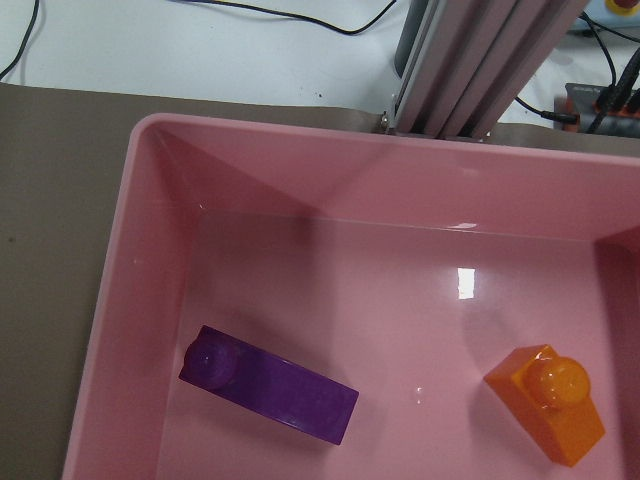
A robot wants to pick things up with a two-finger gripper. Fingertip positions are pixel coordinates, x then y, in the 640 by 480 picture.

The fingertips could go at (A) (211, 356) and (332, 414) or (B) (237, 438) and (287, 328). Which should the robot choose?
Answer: B

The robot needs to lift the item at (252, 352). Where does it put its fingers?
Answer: [[250, 434], [291, 339]]

